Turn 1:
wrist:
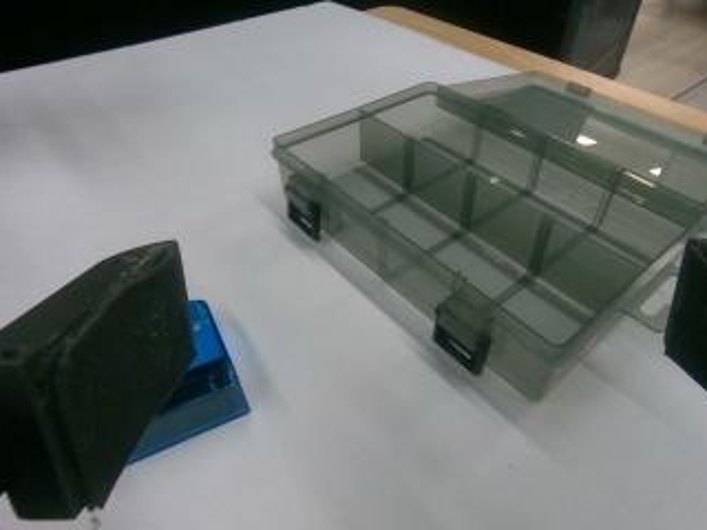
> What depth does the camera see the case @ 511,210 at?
It's roughly 24.0cm from the lens.
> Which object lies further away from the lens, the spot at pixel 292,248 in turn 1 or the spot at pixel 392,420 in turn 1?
Probably the spot at pixel 292,248 in turn 1.
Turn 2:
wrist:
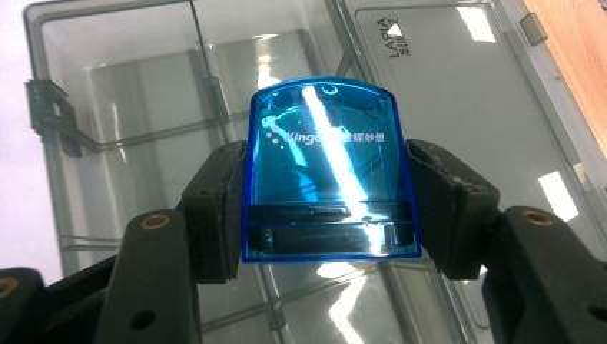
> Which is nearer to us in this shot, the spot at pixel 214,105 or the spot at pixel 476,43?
The spot at pixel 214,105.
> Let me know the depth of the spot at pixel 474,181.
Its depth is about 7.7cm.
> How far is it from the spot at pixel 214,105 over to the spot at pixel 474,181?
13.3cm
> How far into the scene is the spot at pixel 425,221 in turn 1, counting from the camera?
About 28.3cm.
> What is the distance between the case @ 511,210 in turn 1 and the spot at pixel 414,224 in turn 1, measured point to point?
The distance is about 6.2cm.
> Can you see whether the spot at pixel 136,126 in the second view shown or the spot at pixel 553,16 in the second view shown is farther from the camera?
Probably the spot at pixel 553,16 in the second view shown.
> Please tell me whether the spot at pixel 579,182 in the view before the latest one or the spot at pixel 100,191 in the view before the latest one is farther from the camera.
That would be the spot at pixel 100,191 in the view before the latest one.
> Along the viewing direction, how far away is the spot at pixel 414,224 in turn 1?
Estimated at 28.3cm.
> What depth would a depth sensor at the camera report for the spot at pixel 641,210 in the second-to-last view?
The camera is 25.0cm from the spot at pixel 641,210 in the second-to-last view.
